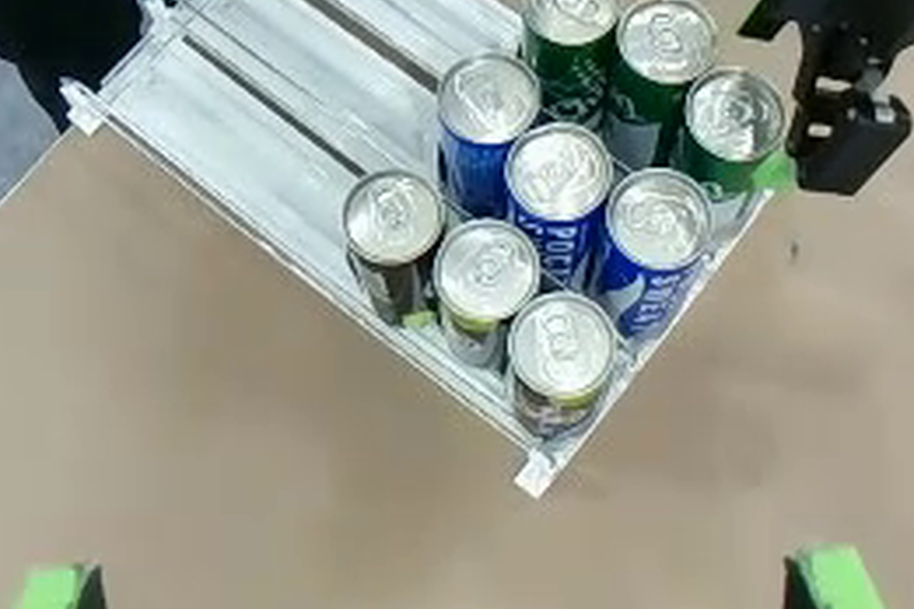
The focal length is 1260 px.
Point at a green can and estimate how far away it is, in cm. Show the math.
Location: (572, 5)
Opposite edges: (523, 36), (610, 48)
Apparent size = sqrt((610 - 523)**2 + (48 - 36)**2) = 88 px
Physical size ~ 4.5 cm
Depth = focal length * physical size / apparent size = 1260 * 4.5 / 88 = 64.4 cm
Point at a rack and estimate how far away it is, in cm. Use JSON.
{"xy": [278, 82], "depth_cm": 78.5}
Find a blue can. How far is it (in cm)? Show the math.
Location: (660, 215)
Opposite edges: (602, 250), (703, 262)
Apparent size = sqrt((703 - 602)**2 + (262 - 250)**2) = 102 px
Physical size ~ 4.9 cm
Depth = focal length * physical size / apparent size = 1260 * 4.9 / 102 = 60.5 cm
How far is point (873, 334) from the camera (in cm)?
71.6
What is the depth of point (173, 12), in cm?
80.6
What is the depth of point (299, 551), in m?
0.684
